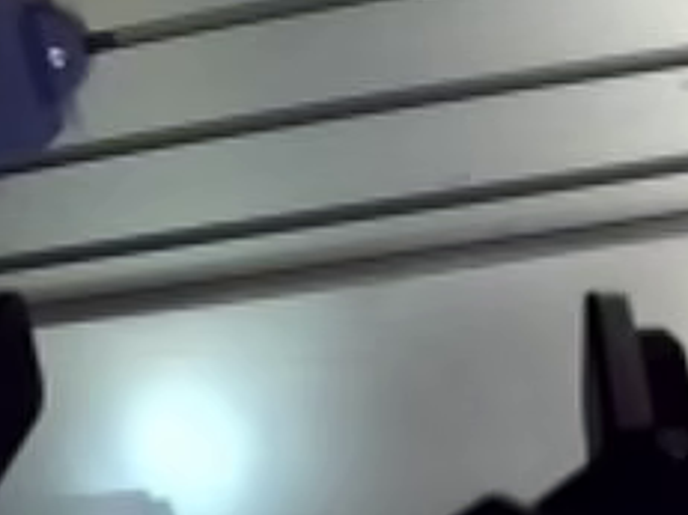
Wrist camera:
Input: I'd like the distance from the camera to point (x=567, y=394).
Output: 0.543m
Input: How much is the distance from point (x=263, y=328) to point (x=567, y=394)?
Output: 0.149m
Input: depth from camera for point (x=686, y=269)
Output: 0.504m
